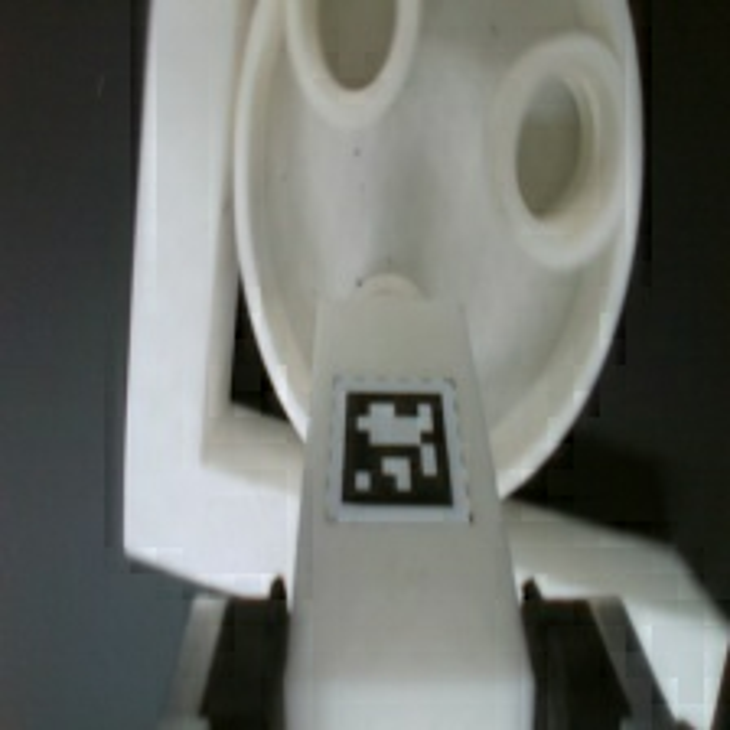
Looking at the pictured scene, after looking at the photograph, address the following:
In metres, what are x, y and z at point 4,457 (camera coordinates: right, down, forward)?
(-0.124, 0.019, 0.175)

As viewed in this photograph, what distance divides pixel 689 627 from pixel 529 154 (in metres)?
0.089

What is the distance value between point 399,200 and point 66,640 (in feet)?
0.485

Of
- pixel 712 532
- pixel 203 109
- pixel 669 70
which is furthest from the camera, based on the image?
pixel 712 532

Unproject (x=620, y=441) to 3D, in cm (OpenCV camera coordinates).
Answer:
(8.3, 1.5, 17.1)

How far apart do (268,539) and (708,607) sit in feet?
0.419

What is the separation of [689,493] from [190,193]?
16.6 centimetres

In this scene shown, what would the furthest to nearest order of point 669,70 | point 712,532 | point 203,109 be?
point 712,532 → point 669,70 → point 203,109

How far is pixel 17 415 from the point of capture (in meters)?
0.173

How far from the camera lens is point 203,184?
0.430 feet

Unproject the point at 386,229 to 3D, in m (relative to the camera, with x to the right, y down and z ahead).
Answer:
(0.005, -0.022, 0.152)

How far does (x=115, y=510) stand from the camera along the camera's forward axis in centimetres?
17.8

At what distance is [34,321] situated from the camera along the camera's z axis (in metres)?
0.168

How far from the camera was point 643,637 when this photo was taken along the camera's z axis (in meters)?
0.147

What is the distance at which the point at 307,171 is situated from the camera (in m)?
0.150

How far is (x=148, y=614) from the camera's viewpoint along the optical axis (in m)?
0.183

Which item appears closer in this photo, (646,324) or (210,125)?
(210,125)

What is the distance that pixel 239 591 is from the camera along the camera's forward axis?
0.148 meters

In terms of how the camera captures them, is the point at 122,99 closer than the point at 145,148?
No

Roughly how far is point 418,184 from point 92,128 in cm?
10.0

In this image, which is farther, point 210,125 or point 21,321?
point 21,321

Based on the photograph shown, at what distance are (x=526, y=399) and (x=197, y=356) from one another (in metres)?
0.093

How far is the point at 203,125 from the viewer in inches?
5.07
